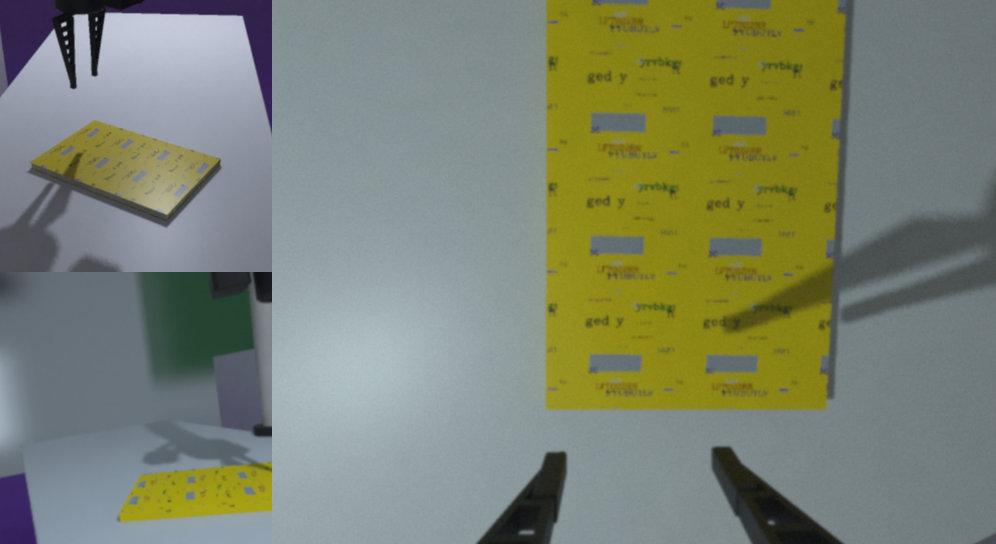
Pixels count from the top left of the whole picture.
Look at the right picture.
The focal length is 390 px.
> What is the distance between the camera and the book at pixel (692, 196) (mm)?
roughly 230mm
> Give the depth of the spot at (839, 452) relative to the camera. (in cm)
roughly 25cm
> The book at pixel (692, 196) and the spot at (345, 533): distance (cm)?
roughly 30cm
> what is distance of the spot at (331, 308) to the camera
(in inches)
roughly 9in
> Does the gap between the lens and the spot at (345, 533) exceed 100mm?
yes
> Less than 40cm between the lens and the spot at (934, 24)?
yes
